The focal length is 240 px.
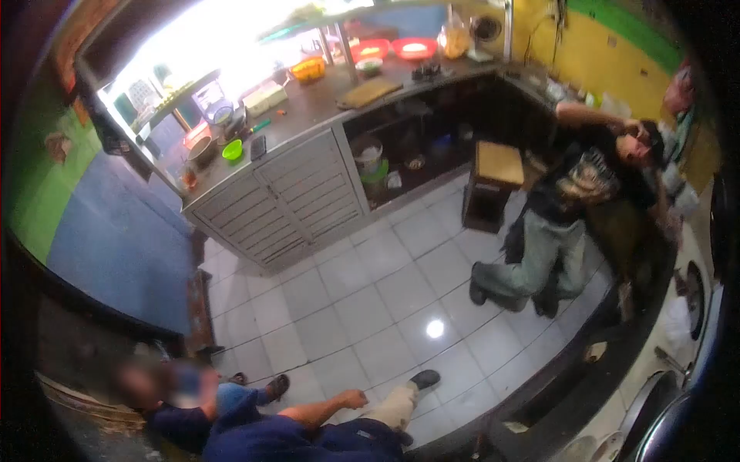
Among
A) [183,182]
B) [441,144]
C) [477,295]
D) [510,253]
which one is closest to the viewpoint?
[183,182]

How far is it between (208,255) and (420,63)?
239.1 cm

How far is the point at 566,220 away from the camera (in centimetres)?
81.1

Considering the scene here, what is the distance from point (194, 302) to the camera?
1480 mm

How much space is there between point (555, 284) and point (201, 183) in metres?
1.92

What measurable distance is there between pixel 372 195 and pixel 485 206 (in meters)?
0.76

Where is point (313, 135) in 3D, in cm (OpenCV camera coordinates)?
(-24.6, -40.0, 99.4)

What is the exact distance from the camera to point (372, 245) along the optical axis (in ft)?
5.40

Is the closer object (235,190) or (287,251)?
(235,190)

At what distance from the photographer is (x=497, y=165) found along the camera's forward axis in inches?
43.76

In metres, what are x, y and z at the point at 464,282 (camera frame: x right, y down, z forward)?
(0.620, 0.367, 1.410)

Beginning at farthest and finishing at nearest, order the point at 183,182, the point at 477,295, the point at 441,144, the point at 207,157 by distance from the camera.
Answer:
the point at 441,144 → the point at 477,295 → the point at 207,157 → the point at 183,182

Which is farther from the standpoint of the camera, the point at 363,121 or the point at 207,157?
the point at 363,121

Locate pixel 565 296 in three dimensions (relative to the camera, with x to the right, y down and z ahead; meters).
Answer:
(1.175, 0.425, 0.998)

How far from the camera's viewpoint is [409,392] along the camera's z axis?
0.82 m

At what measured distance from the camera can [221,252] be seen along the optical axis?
194.5cm

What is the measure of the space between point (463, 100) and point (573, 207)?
4.052 ft

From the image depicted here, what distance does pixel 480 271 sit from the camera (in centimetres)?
130.1

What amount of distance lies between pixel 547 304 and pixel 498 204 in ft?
2.40

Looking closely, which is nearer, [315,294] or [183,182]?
[183,182]

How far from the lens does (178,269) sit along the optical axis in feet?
4.84

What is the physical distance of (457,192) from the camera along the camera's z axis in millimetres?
1688

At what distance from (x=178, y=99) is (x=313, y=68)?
863mm
